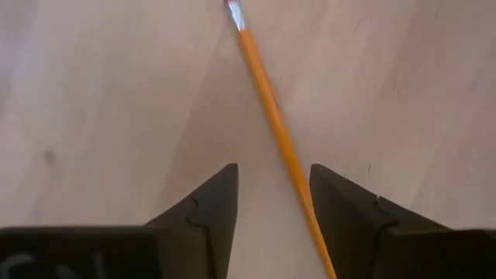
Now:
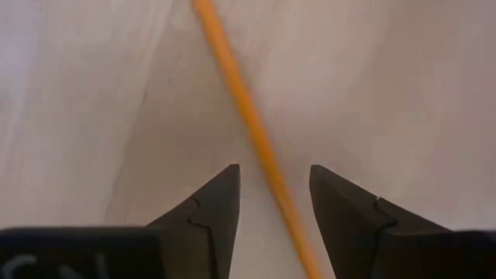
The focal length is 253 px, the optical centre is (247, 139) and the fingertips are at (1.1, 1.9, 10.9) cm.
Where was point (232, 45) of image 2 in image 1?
[267, 73]
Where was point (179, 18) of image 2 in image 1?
[225, 48]
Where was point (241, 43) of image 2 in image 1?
[275, 70]
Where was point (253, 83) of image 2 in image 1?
[283, 102]
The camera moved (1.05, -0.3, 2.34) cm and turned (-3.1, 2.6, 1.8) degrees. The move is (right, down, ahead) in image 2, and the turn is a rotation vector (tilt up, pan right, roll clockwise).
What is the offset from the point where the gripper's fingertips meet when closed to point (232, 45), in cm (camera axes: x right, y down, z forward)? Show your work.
Match in image 1: (267, 73)
Lens distortion: small
With the camera's turn undone = (267, 73) rotated by (3.1, -2.6, -1.8) degrees = (253, 58)
Disparity in x = 253 − 232 = 21 px
Pixels from centre = 253 − 247 = 6 px
Depth = (focal length × move right − pixels from centre × move ahead) ÷ disparity = (253 × 1.05 − 6 × 2.34) ÷ 21 = (265.65 − 14.04) ÷ 21 = 251.61 ÷ 21 = 12.0 cm
Right of the camera = (x − centre x) × depth ÷ focal length = (232 − 247) × 12.0 ÷ 253 = -0.7 cm
Down from the camera = (y − centre y) × depth ÷ focal length = (45 − 139) × 12.0 ÷ 253 = -4.5 cm
From the fingertips = (right, down, depth) − fingertips = (-0.7, -4.5, 12.0) − (1.1, 1.9, 10.9) = (-1.8, -6.4, 1.1) cm
Would the fingertips close on that exact spot? no
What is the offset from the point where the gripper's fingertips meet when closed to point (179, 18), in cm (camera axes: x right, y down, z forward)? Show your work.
Match in image 1: (225, 48)
Lens distortion: small
With the camera's turn undone = (225, 48) rotated by (3.1, -2.6, -1.8) degrees = (210, 33)
Disparity in x = 210 − 179 = 31 px
Pixels from centre = 210 − 247 = -37 px
Depth = (focal length × move right − pixels from centre × move ahead) ÷ disparity = (253 × 1.05 − (-37) × 2.34) ÷ 31 = (265.65 − (-86.58)) ÷ 31 = 352.23 ÷ 31 = 11.4 cm
Right of the camera = (x − centre x) × depth ÷ focal length = (179 − 247) × 11.4 ÷ 253 = -3.1 cm
Down from the camera = (y − centre y) × depth ÷ focal length = (18 − 139) × 11.4 ÷ 253 = -5.5 cm
From the fingertips = (right, down, depth) − fingertips = (-3.1, -5.5, 11.4) − (1.1, 1.9, 10.9) = (-4.2, -7.4, 0.5) cm
Would the fingertips close on that exact spot? no
